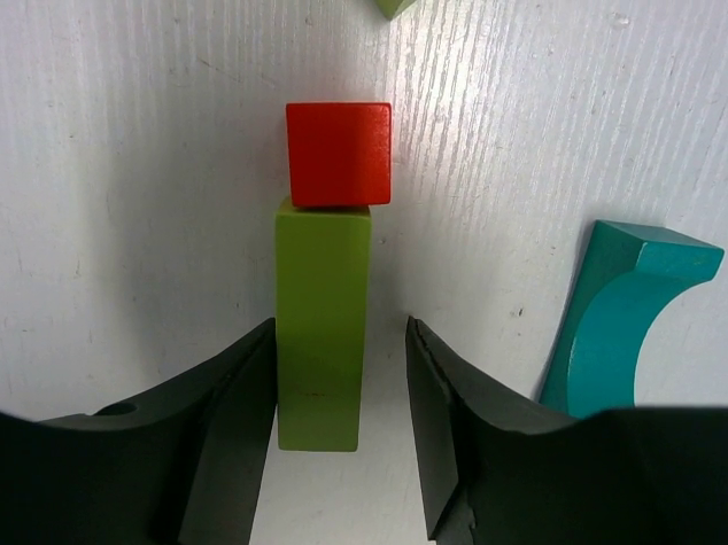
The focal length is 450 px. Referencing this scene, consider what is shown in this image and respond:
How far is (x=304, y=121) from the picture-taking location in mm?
106

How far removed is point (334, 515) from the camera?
17.9 centimetres

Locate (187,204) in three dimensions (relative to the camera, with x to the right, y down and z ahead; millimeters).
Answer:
(-53, -20, 135)

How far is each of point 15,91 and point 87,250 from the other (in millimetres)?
47

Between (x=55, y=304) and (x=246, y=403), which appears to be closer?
(x=246, y=403)

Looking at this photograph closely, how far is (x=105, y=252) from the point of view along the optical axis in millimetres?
139

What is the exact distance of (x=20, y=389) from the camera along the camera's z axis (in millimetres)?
153

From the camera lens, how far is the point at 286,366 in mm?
125

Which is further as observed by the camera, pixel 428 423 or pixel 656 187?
pixel 656 187

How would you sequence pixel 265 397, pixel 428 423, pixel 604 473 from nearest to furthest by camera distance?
pixel 604 473 < pixel 428 423 < pixel 265 397

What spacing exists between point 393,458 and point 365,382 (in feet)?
0.117

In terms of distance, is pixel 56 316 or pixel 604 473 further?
pixel 56 316

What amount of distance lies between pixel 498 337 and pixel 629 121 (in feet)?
0.256

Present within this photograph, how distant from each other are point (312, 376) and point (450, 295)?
0.175 ft

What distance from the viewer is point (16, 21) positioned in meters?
0.118

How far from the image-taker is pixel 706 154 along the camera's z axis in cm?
13.7

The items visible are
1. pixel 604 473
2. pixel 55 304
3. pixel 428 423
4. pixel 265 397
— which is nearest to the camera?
pixel 604 473

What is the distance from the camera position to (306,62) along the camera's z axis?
12.4cm

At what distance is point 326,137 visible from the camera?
0.353 feet

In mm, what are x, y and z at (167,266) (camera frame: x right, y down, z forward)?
(-62, -2, 141)

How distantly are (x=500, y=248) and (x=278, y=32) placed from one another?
9.1 cm

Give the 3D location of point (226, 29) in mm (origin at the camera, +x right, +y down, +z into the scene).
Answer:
(-37, -65, 120)

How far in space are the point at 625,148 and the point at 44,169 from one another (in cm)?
17.2
